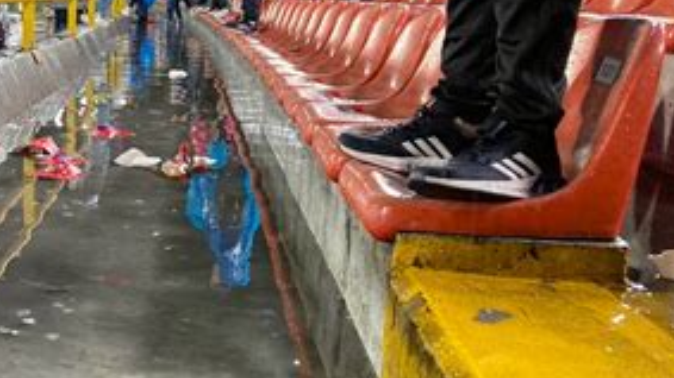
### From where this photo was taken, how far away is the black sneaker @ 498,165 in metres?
approximately 2.42 m

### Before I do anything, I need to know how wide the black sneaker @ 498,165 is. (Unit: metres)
approximately 0.12 m

